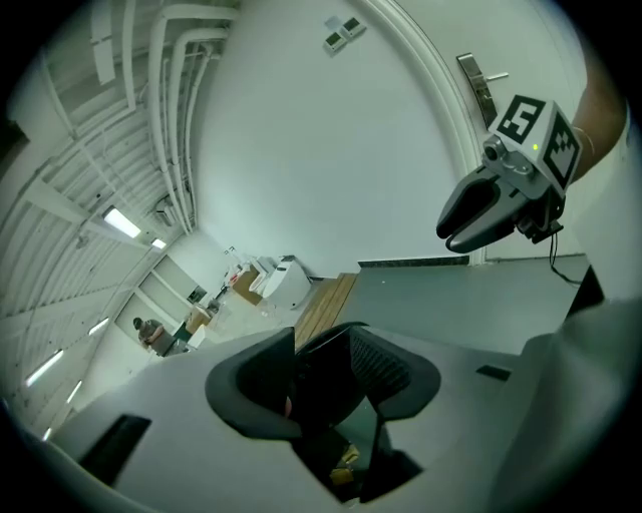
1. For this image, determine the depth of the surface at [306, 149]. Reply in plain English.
In camera coordinates, the surface at [306, 149] has a depth of 980 mm.
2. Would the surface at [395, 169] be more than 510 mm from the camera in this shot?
yes
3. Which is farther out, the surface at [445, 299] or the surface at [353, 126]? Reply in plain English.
As for the surface at [445, 299] and the surface at [353, 126], the farther away is the surface at [445, 299].
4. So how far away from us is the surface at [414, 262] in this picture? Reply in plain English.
The camera is separated from the surface at [414, 262] by 1214 mm.
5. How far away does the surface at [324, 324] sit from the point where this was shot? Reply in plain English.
The depth of the surface at [324, 324] is 1572 mm.
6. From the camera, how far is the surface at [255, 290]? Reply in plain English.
In camera coordinates, the surface at [255, 290] has a depth of 2789 mm.
